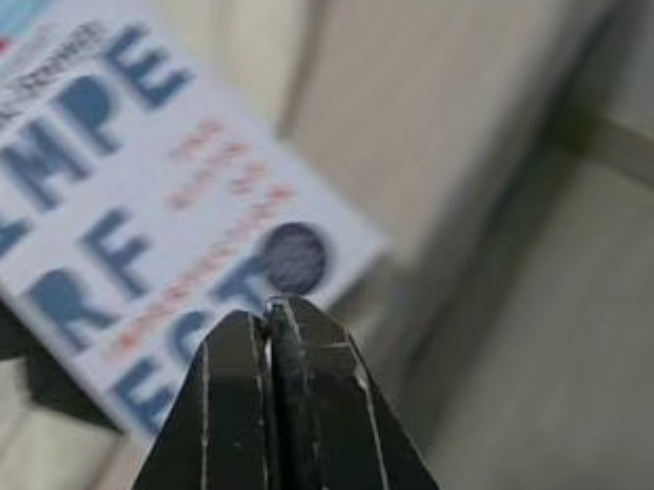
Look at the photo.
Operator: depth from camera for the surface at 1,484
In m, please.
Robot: ~0.350 m
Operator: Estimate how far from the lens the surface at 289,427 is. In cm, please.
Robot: ~8.3 cm
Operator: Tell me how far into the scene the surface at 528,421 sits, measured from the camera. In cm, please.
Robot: ~85.7 cm
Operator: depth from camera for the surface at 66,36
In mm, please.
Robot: ~403 mm
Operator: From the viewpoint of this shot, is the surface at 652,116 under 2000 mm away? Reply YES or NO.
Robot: YES
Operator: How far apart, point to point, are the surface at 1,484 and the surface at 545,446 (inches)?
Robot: ~24.1 in
